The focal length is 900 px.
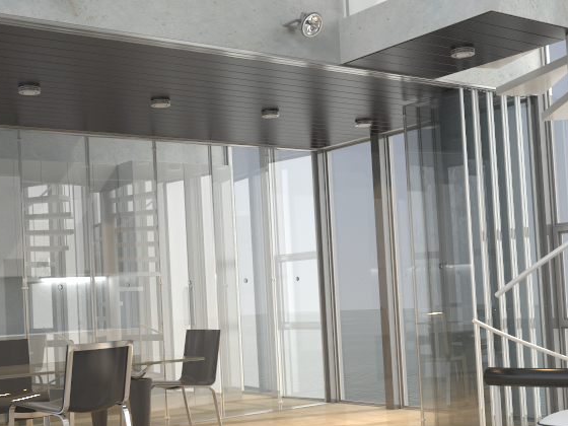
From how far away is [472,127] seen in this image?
710 centimetres

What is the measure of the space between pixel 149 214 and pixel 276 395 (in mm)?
2267

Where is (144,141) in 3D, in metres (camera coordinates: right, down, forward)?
(-1.30, -0.66, 8.33)

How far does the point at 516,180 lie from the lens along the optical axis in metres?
7.40

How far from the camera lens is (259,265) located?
9.03m

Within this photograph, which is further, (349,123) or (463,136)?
(349,123)

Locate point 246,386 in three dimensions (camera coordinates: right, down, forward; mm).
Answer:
(-365, 1716, 8796)

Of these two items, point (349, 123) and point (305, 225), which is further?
point (305, 225)

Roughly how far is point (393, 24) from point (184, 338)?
384 cm

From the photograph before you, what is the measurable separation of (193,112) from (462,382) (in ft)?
9.97

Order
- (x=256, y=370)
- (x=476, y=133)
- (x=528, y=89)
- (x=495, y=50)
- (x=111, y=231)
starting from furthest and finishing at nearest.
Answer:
(x=256, y=370), (x=111, y=231), (x=476, y=133), (x=528, y=89), (x=495, y=50)

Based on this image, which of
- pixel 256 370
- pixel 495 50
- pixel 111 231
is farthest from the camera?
pixel 256 370

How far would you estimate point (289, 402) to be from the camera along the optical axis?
357 inches

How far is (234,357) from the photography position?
28.7 feet

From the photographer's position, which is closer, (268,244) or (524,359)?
(524,359)

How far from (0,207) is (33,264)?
55 centimetres

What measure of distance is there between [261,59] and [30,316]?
123 inches

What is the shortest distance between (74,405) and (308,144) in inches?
184

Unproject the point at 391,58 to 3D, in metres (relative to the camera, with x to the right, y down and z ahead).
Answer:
(0.71, -1.03, 6.12)

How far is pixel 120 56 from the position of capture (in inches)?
222

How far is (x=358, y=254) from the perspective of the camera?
30.6 feet

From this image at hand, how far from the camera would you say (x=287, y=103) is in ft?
24.1

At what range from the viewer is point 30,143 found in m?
7.62
